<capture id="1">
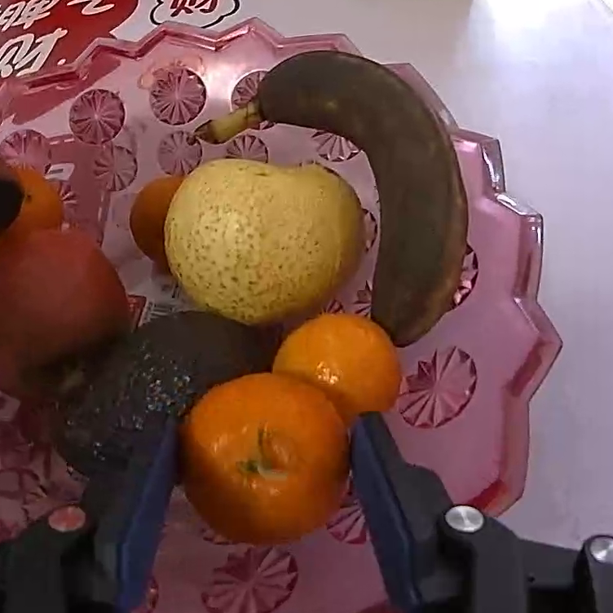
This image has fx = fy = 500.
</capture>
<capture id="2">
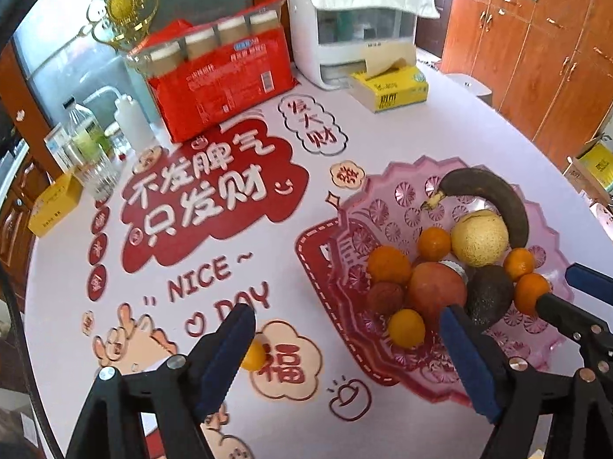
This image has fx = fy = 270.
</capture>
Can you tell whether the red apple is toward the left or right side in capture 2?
right
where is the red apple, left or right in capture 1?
left
